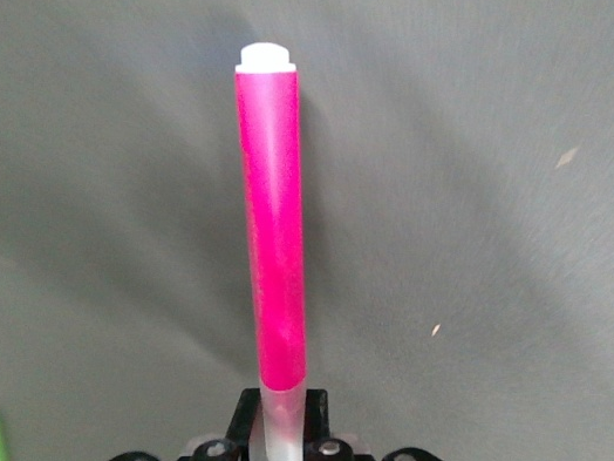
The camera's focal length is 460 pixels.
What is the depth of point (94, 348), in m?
0.19
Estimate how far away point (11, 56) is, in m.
0.15
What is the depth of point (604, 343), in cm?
16.4
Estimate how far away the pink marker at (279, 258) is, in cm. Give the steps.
Real size ≈ 1.4 cm
Edge pixels: (249, 259), (302, 258)
Size in the image = √((302 - 249)² + (259 - 258)²) = 53 px
Distance = focal length × real size / size in the image = 460 × 1.4 / 53 = 12.2 cm
